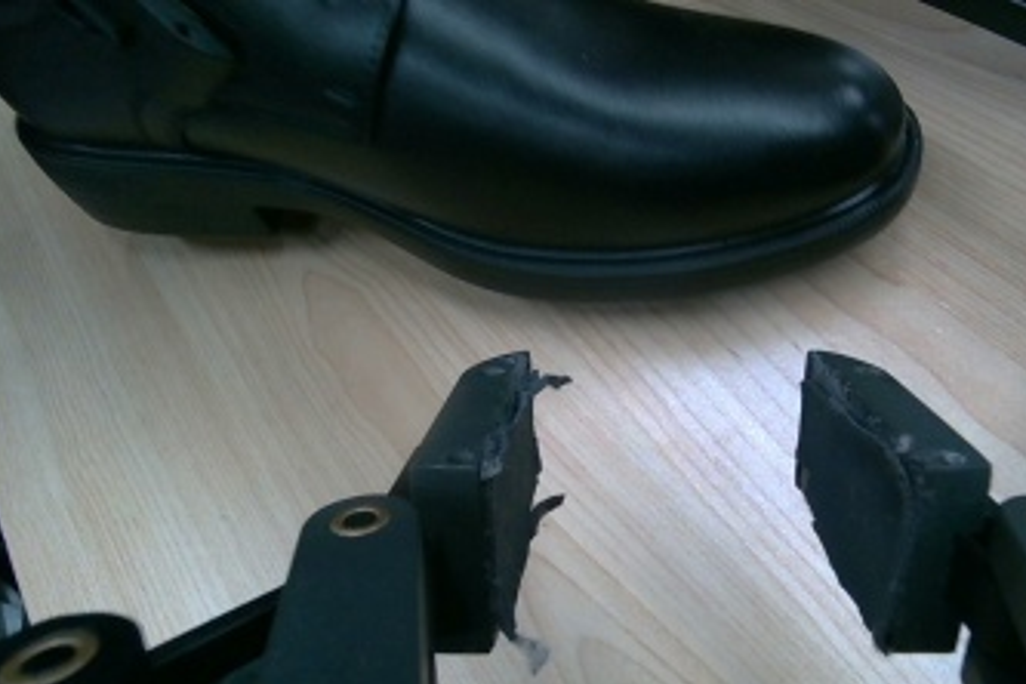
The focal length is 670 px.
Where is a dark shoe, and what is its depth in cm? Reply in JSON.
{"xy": [617, 146], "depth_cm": 14.8}
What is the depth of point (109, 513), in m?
0.212
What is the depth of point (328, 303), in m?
0.229
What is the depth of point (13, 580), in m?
0.213
